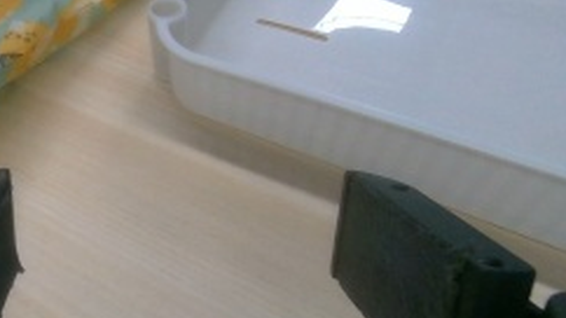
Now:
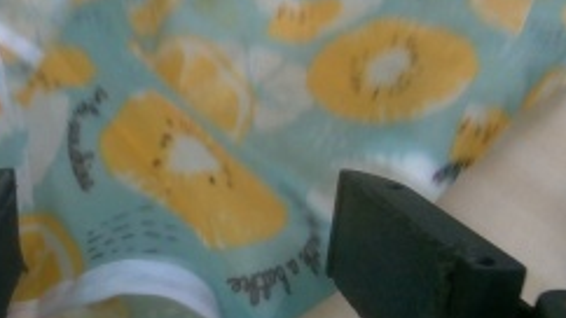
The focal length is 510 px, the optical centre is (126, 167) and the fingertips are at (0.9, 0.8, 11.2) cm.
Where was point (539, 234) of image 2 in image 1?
[106, 99]
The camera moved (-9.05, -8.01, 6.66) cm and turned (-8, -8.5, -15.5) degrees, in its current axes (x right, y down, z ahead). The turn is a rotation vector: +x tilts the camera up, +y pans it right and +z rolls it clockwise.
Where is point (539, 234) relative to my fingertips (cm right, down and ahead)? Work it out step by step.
In image 1: (106, 99)
Lens distortion: small
Corrected for the turn = (106, 99) rotated by (8, 8.5, 15.5) degrees = (211, 32)
Disparity in x = 211 - 539 = -328 px
Pixels from centre = 211 - 126 = 85 px
Depth = (focal length * move right - pixels from centre * move ahead) / disparity = (510 * (-9.05) - 85 * 6.66) / (-328) = (-4615.5 - 566.1) / (-328) = -5181.6 / (-328) = 15.8 cm
Right of the camera ~ 13.0 cm
Down from the camera ~ 2.1 cm
Offset = (right, down, depth) - fingertips = (13.0, 2.1, 15.8) - (0.9, 0.8, 11.2) = (12.1, 1.3, 4.6) cm
If I closed now, would that point be between the fingertips? no
